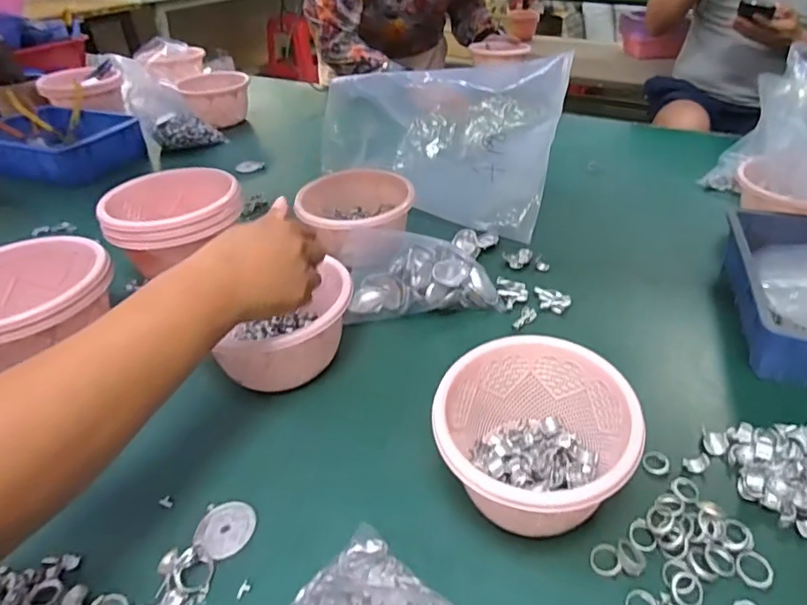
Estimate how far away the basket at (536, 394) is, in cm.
42.4
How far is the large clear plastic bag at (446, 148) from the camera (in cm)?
84.1
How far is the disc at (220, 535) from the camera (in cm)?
40.8
